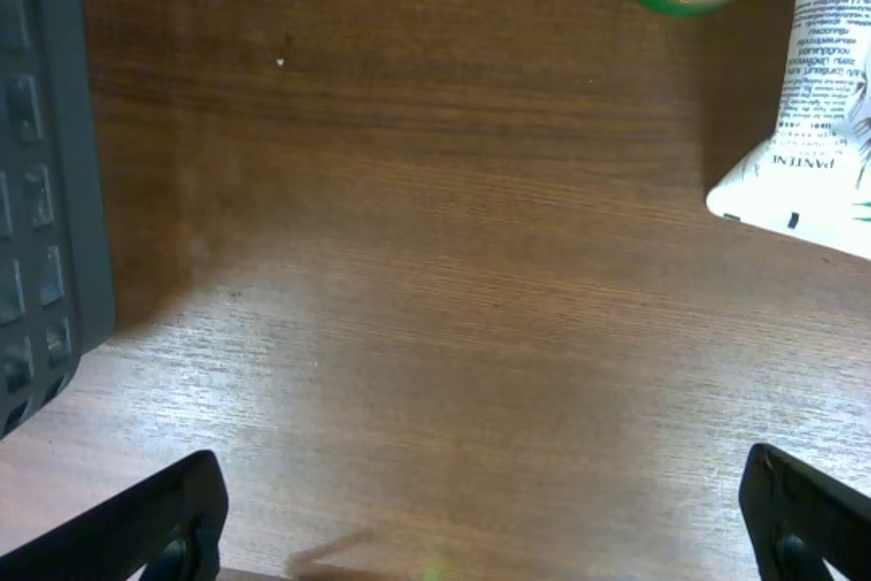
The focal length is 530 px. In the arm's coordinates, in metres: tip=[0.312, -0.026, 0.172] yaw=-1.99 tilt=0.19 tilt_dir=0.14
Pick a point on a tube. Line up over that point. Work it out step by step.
Tube: pixel (810, 188)
Going straight down, the gripper lands at: (520, 254)
Gap right in the picture ≈ 0.115 m
Gap up in the picture ≈ 0.041 m
Picture right, in the arm's axes = (cos(yaw), sin(yaw)) = (cos(-1.99), sin(-1.99)) = (-0.407, -0.913)
Picture up, in the arm's axes = (-sin(yaw), cos(yaw)) = (0.913, -0.407)
Move = gap right * picture right + gap up * picture up = 0.115 * (-0.407, -0.913) + 0.041 * (0.913, -0.407) = (-0.009, -0.122) m
Target = tip + move = (0.312, -0.026) + (-0.009, -0.122) = (0.303, -0.148) m
Distance to move = sqrt((-0.009)^2 + (-0.122)^2) = 0.122 m
Lined up to begin with (within 0.02 m)? 0.122 >= 0.02, so no
